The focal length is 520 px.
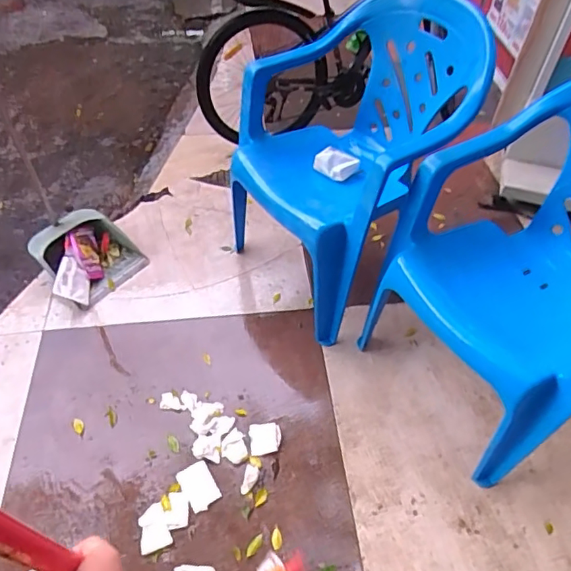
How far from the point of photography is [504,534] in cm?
111.4

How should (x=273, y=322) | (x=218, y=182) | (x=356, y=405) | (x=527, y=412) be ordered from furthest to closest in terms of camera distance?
(x=218, y=182) > (x=273, y=322) > (x=356, y=405) > (x=527, y=412)

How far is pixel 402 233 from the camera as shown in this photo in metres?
1.10

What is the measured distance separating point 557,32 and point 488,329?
973 millimetres

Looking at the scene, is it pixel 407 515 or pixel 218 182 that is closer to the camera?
pixel 407 515

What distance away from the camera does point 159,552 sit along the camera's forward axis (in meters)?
1.07

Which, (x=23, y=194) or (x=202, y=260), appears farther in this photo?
(x=23, y=194)

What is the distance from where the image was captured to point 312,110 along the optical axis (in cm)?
236.3

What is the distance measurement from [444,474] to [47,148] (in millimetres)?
2191

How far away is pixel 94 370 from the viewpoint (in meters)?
1.35

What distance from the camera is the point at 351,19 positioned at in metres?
1.31

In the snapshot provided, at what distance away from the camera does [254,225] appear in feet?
5.53

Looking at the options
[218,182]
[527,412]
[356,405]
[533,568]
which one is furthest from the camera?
[218,182]

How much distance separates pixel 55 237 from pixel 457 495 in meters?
1.27

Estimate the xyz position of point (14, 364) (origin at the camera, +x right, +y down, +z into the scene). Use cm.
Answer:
(-70.4, 20.7, 134.8)

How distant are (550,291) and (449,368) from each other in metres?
0.35

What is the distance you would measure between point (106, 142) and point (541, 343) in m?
2.06

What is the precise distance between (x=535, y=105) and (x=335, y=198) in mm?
478

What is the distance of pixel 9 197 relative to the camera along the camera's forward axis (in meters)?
2.22

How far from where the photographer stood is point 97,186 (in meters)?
2.28

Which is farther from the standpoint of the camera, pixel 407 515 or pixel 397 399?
pixel 397 399

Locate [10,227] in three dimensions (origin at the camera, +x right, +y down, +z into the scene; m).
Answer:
(-1.099, -0.233, 2.069)

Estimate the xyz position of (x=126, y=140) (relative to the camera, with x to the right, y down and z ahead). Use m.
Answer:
(-0.764, -0.697, 2.495)
